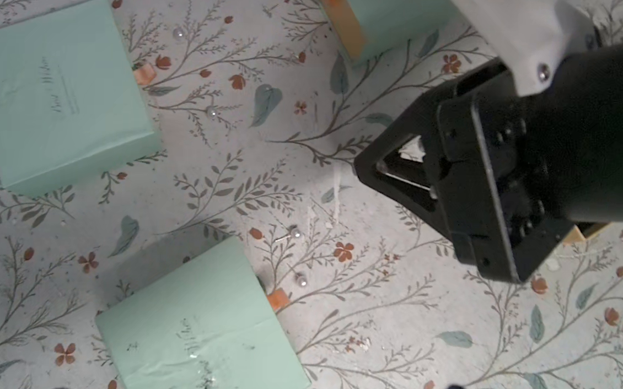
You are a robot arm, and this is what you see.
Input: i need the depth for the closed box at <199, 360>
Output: Around 19.9 centimetres.
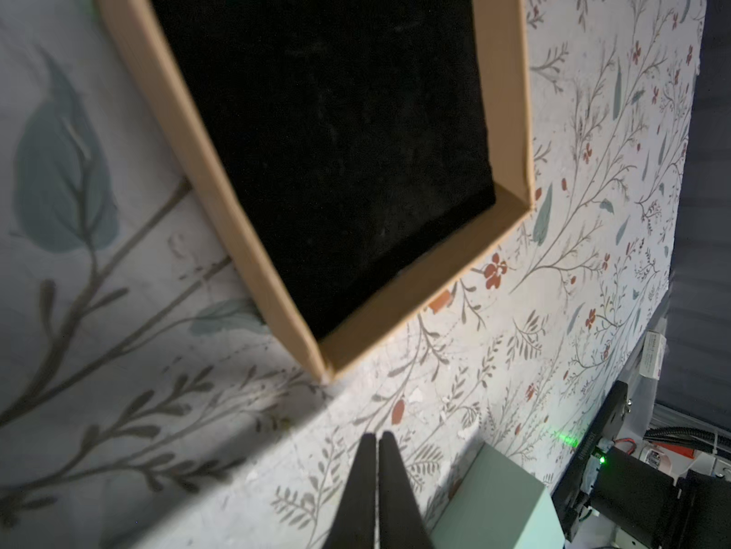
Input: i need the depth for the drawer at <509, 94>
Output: Around 8.9 centimetres.
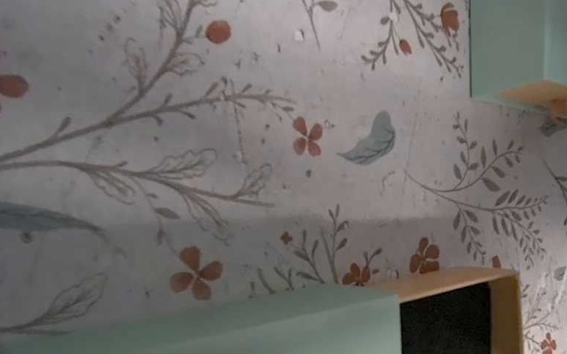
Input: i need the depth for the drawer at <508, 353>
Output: Around 15.9 centimetres.
